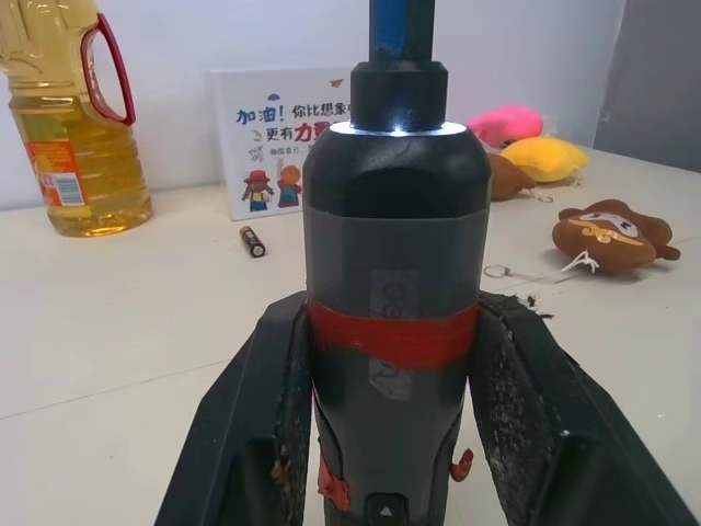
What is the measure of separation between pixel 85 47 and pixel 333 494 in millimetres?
467

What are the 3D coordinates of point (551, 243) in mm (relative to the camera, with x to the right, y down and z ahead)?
(187, -20, 399)

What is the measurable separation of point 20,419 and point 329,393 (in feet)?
0.710

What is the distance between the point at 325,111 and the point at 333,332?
1.344 ft

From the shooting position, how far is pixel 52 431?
0.687 feet

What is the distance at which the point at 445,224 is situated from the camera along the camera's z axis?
70mm

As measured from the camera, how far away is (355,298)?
2.92 inches

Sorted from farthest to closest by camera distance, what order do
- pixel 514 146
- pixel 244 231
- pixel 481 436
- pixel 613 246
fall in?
1. pixel 514 146
2. pixel 244 231
3. pixel 613 246
4. pixel 481 436

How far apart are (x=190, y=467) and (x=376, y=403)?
0.035 metres

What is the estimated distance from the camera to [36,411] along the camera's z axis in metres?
0.222

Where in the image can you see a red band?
(391, 333)

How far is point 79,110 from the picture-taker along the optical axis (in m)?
0.392

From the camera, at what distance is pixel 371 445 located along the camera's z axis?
0.085 metres

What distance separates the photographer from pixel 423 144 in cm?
6.9

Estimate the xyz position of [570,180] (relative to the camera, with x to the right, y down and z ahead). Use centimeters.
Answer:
(29.7, -11.5, 57.9)

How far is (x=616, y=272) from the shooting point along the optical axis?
35.0 centimetres

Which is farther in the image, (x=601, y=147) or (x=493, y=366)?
(x=601, y=147)

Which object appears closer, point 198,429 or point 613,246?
point 198,429
